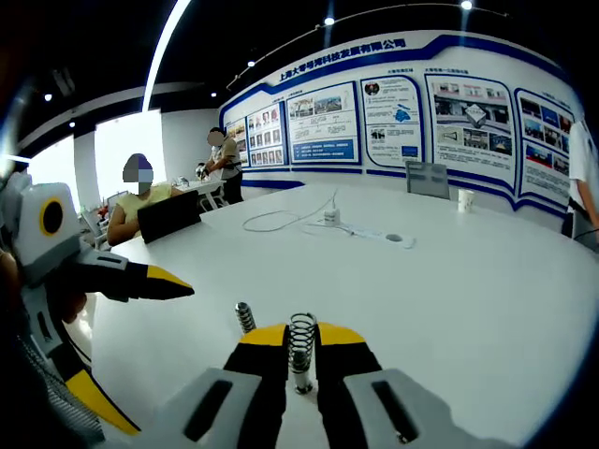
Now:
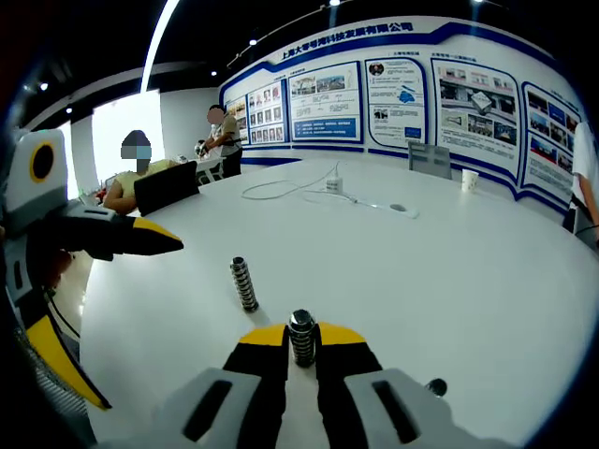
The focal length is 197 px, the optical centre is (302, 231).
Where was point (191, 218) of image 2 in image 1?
[194, 250]
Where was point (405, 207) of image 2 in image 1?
[401, 236]
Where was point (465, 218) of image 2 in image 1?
[460, 242]
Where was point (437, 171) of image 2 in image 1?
[435, 190]
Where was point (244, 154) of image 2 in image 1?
[245, 177]
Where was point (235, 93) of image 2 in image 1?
[234, 114]
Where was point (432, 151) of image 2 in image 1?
[429, 168]
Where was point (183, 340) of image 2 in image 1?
[195, 371]
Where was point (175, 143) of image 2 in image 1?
[176, 164]
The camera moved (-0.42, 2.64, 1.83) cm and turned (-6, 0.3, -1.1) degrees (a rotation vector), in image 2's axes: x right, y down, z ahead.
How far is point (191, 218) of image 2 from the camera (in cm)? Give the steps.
Match in image 1: (194, 250)
Lens distortion: too large to triangulate
Depth ~ 40.5 cm
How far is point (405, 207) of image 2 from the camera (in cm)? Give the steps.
Match in image 1: (401, 236)
Lens distortion: too large to triangulate
Depth ~ 40.4 cm
